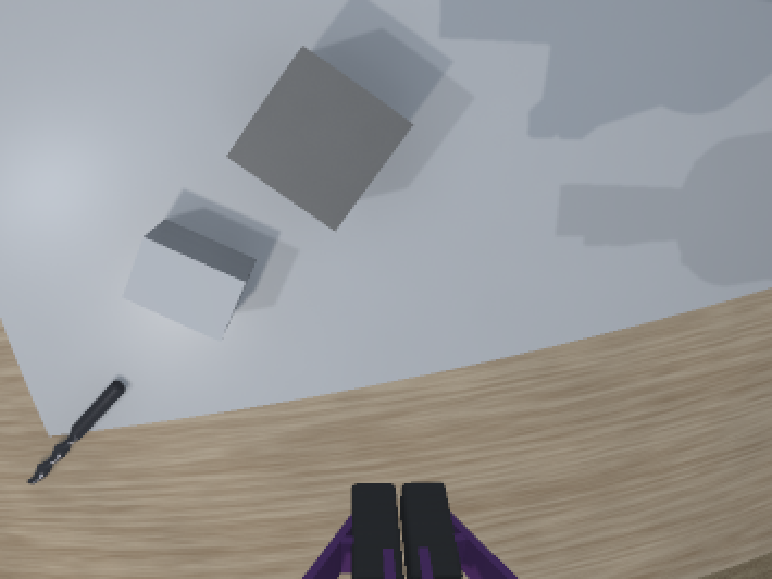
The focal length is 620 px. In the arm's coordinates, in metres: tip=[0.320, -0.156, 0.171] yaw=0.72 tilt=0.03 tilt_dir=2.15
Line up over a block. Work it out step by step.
Block: at (188, 279)
Where the gripper would land: (371, 281)
Gap right in the picture ≈ -0.067 m
Gap up in the picture ≈ 0.011 m
Picture right, in the arm's axes = (cos(yaw), sin(yaw)) = (cos(0.72), sin(0.72)) = (0.752, 0.659)
Picture up, in the arm's axes = (-sin(yaw), cos(yaw)) = (-0.659, 0.752)
Move = gap right × picture right + gap up × picture up = -0.067 × (0.752, 0.659) + 0.011 × (-0.659, 0.752) = (-0.058, -0.036) m
New position = tip + move = (0.320, -0.156) + (-0.058, -0.036) = (0.262, -0.192) m
Distance to move = √((-0.058)² + (-0.036)²) = 0.068 m
Already lined up (within 0.02 m)? 0.068 ≥ 0.02, so no
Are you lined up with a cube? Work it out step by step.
Cube: at (318, 138)
Where the gripper would land: (371, 281)
Gap right in the picture ≈ -0.018 m
Gap up in the picture ≈ 0.061 m
Picture right, in the arm's axes = (cos(yaw), sin(yaw)) = (cos(0.72), sin(0.72)) = (0.752, 0.659)
Picture up, in the arm's axes = (-sin(yaw), cos(yaw)) = (-0.659, 0.752)
Move = gap right × picture right + gap up × picture up = -0.018 × (0.752, 0.659) + 0.061 × (-0.659, 0.752) = (-0.054, 0.034) m
New position = tip + move = (0.320, -0.156) + (-0.054, 0.034) = (0.266, -0.122) m
Distance to move = √((-0.054)² + 0.034²) = 0.064 m
Lined up (within 0.02 m)? 0.064 ≥ 0.02, so no
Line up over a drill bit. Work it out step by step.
Drill bit: at (81, 427)
Where the gripper would land: (371, 281)
Gap right in the picture ≈ -0.132 m
Gap up in the picture ≈ -0.070 m
Picture right, in the arm's axes = (cos(yaw), sin(yaw)) = (cos(0.72), sin(0.72)) = (0.752, 0.659)
Picture up, in the arm's axes = (-sin(yaw), cos(yaw)) = (-0.659, 0.752)
Move = gap right × picture right + gap up × picture up = -0.132 × (0.752, 0.659) + (-0.070) × (-0.659, 0.752) = (-0.053, -0.140) m
New position = tip + move = (0.320, -0.156) + (-0.053, -0.140) = (0.267, -0.296) m
Distance to move = √((-0.053)² + (-0.140)²) = 0.150 m
Already lined up (within 0.02 m)? 0.150 ≥ 0.02, so no
